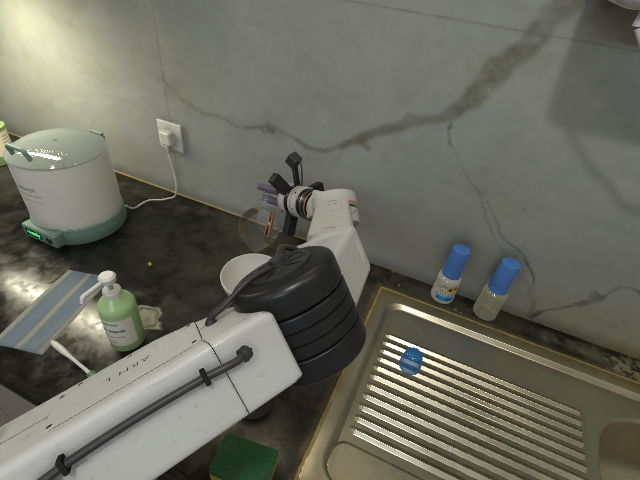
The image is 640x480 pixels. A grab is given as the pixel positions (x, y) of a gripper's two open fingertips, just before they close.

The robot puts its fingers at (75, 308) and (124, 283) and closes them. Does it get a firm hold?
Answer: Yes

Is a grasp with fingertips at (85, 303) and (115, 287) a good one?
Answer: No

